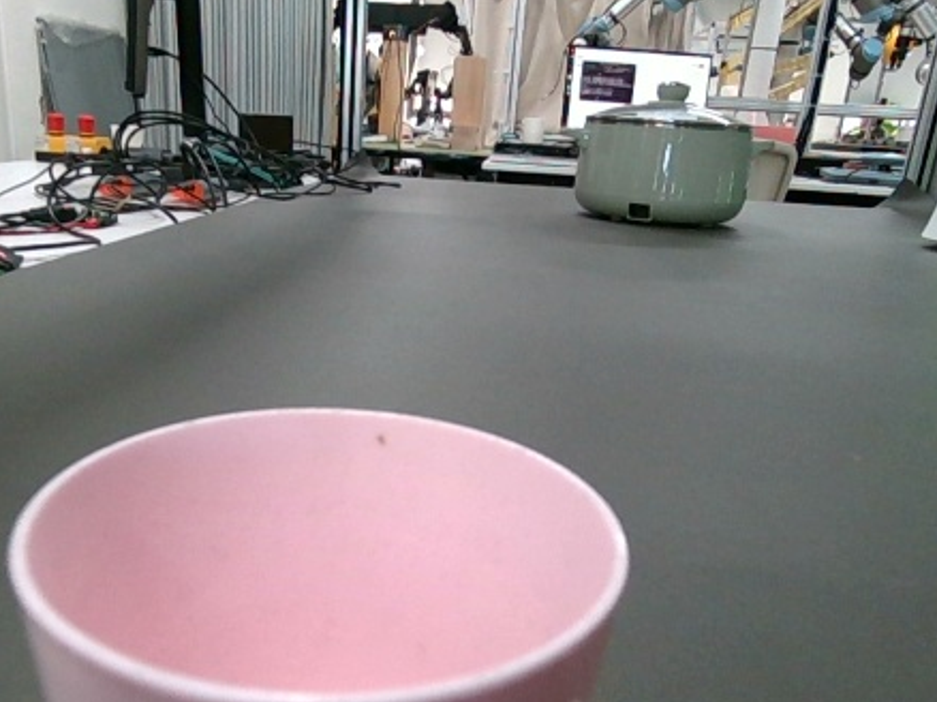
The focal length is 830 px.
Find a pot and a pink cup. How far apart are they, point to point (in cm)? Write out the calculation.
Pot: pixel (664, 161), depth ≈ 111.9 cm
Pink cup: pixel (321, 626), depth ≈ 14.0 cm
Offset in the image plane ≈ 53.2 cm
Depth offset = 111.9 - 14.0 = 97.9 cm
Total distance = √(offset in the image plane² + depth offset²) = √(53.2² + 97.9²) = 111.4 cm
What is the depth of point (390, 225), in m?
1.02
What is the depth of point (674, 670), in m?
0.21
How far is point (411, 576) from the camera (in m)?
0.14
